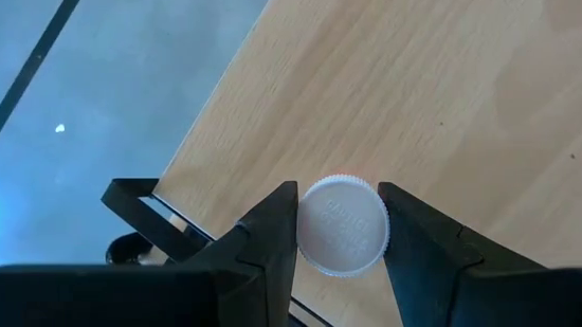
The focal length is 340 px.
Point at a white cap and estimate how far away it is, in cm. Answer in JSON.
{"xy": [344, 222], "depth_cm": 9.2}
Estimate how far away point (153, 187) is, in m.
0.176
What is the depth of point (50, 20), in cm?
149.5
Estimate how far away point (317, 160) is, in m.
0.164
